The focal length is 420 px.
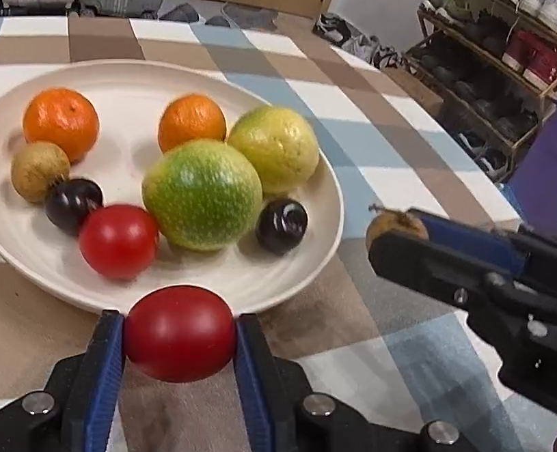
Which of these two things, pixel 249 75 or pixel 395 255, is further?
pixel 249 75

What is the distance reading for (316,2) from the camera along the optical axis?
259.1 centimetres

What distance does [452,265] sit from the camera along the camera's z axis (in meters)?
0.166

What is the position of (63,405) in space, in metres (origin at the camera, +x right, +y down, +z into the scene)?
(-0.041, 0.037, 0.071)

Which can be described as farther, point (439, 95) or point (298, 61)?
point (439, 95)

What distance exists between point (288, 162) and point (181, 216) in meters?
0.085

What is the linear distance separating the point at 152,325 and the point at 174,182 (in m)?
0.100

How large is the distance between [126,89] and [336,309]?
0.744 ft

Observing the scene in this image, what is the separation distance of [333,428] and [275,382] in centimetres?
1.9

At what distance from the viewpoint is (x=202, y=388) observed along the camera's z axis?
0.180 m

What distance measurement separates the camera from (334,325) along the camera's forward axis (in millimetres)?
234

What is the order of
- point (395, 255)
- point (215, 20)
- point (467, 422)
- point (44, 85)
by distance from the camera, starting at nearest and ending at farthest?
point (395, 255) < point (467, 422) < point (44, 85) < point (215, 20)

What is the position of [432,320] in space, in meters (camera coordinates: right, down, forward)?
(0.106, 0.063, 0.267)

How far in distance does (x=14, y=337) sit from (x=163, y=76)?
237mm

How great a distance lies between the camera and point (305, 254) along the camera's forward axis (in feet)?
0.795

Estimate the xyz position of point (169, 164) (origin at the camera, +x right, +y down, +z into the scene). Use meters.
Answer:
(-0.053, -0.031, 0.201)

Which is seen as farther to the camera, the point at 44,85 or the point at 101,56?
the point at 101,56

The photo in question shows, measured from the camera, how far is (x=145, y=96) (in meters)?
0.312

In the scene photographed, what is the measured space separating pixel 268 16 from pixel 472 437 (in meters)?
2.600

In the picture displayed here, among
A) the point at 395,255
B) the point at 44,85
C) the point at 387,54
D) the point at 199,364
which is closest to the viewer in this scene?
the point at 199,364

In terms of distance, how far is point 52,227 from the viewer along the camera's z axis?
202mm

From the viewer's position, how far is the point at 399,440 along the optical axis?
76 millimetres

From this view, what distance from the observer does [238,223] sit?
209 mm
